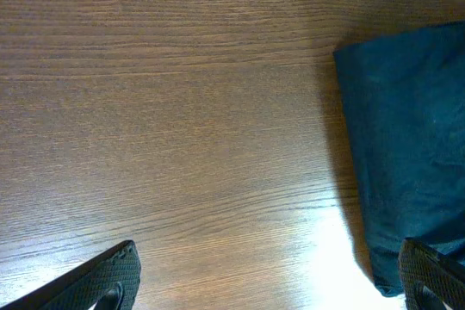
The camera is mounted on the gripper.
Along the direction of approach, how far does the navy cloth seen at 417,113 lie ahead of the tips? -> 20.6 cm
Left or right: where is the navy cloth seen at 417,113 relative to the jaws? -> right
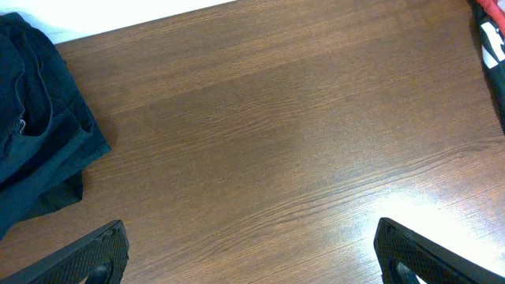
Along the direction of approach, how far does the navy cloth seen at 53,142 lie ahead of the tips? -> 25.8 cm
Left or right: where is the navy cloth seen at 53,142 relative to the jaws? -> left
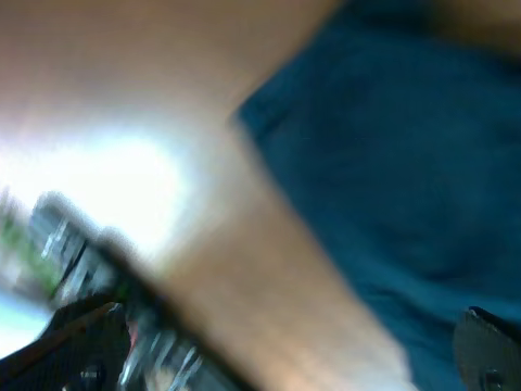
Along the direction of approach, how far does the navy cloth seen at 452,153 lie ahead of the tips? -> 23.7 cm
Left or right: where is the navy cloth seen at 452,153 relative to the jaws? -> right
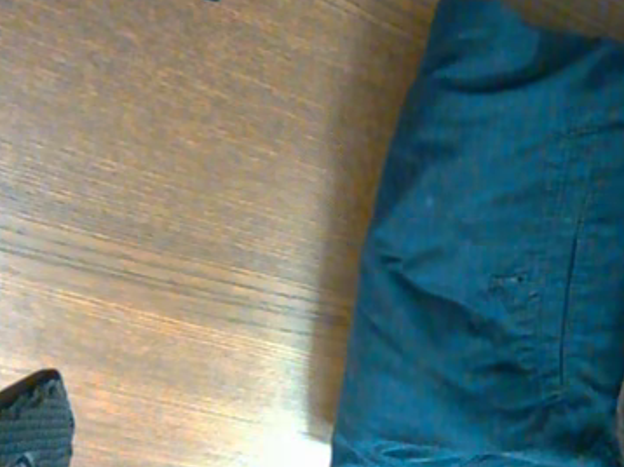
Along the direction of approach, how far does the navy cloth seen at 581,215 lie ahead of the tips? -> 15.6 cm
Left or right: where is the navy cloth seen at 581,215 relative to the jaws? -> right
